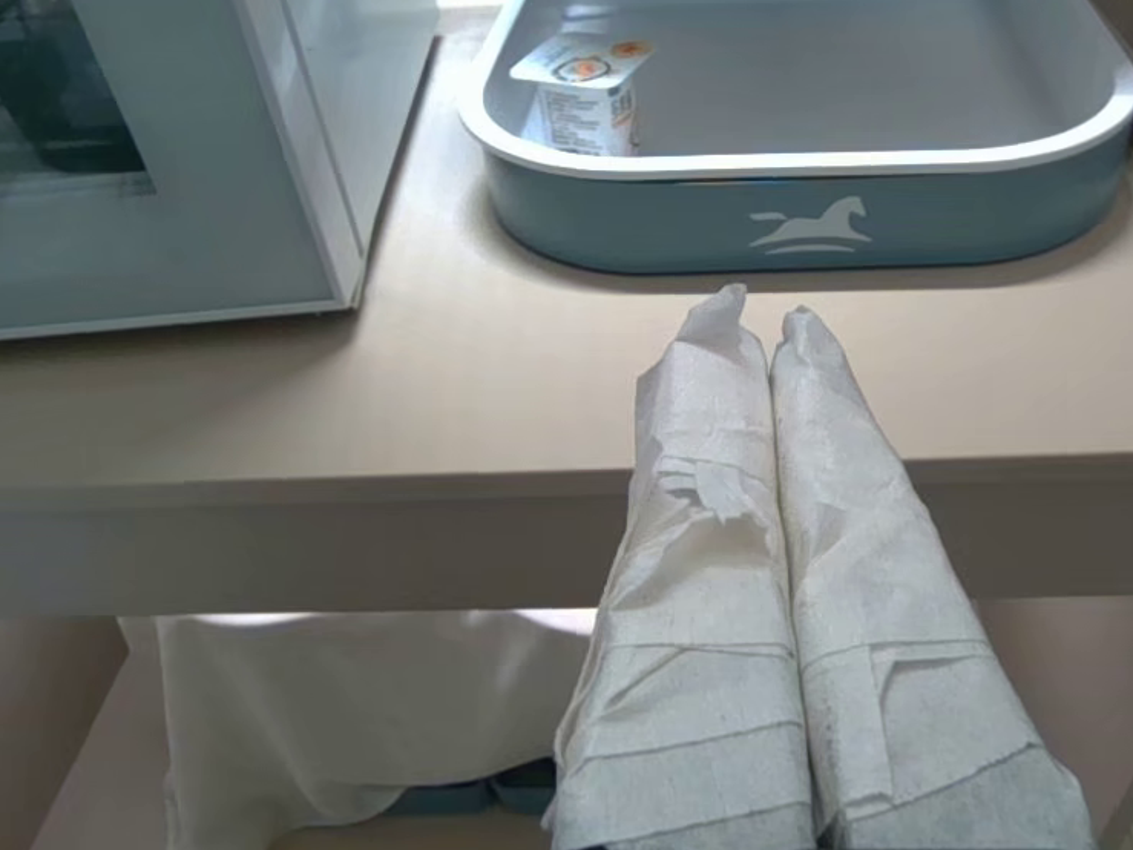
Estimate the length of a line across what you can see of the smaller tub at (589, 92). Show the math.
Real size ~ 5.8 cm
Opposite edges: (523, 81), (635, 101)
Size in the image = sqrt((635 - 523)**2 + (101 - 81)**2) = 114 px
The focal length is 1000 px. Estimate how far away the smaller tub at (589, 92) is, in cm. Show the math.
Distance = focal length * real size / size in the image = 1000 * 5.8 / 114 = 50.9 cm
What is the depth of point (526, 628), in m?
0.656
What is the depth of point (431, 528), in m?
0.425
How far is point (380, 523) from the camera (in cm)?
42.4
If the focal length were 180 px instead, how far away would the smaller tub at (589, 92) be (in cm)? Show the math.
Distance = focal length * real size / size in the image = 180 * 5.8 / 114 = 9.2 cm
